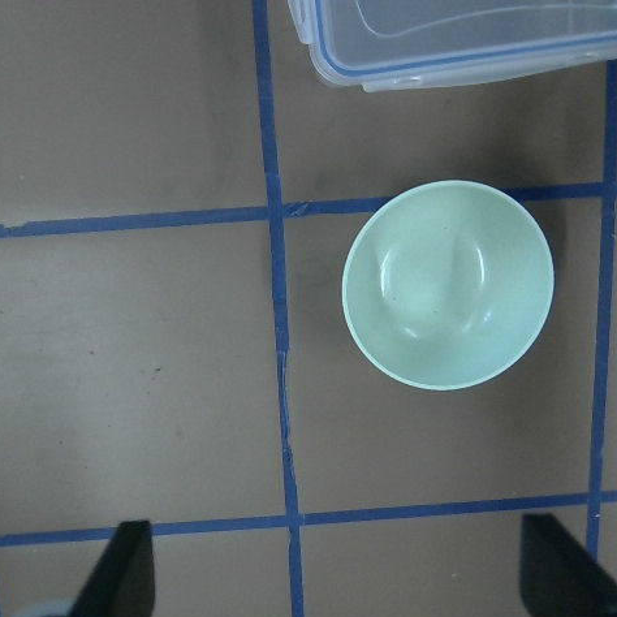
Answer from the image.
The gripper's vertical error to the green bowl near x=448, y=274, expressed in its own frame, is 5.4 cm up.
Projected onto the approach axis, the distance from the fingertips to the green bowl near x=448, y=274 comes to 28.7 cm.
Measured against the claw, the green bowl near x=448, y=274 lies right.
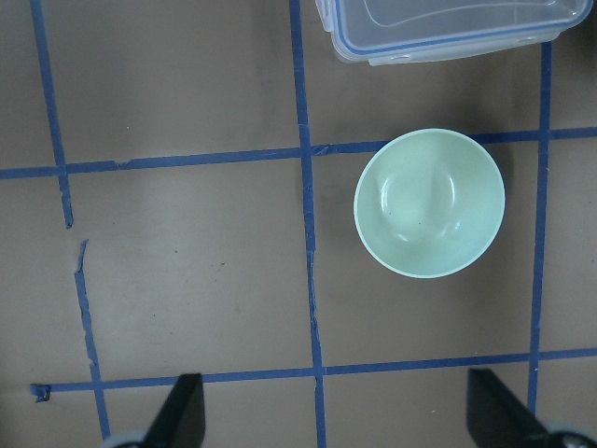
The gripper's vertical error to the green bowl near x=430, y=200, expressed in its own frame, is 5.0 cm up.
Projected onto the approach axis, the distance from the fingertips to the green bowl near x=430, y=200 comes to 29.1 cm.
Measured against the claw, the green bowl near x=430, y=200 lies right.
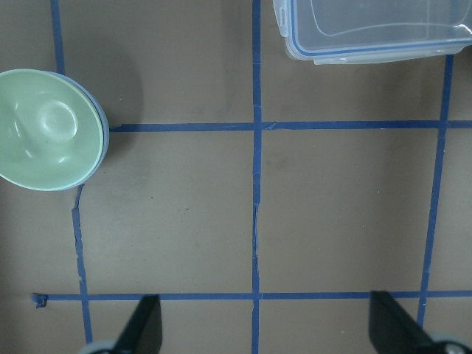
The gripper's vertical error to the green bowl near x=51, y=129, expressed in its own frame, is 8.7 cm up.
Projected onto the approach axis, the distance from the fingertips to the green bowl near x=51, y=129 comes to 28.5 cm.
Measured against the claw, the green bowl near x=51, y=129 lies left.
